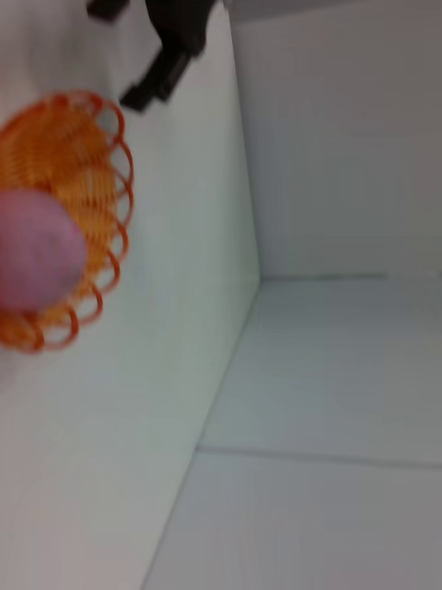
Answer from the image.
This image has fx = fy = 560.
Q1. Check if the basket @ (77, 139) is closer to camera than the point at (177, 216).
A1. Yes

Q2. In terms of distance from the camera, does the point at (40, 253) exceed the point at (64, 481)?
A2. No

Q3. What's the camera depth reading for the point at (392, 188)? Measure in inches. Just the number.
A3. 31.9

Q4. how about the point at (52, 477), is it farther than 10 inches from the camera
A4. Yes

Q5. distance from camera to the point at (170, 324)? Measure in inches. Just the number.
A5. 21.8

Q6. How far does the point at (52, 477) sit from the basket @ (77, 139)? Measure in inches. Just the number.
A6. 8.5

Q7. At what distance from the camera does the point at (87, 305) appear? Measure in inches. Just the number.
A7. 15.8

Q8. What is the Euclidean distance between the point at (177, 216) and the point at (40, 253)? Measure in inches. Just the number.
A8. 12.4

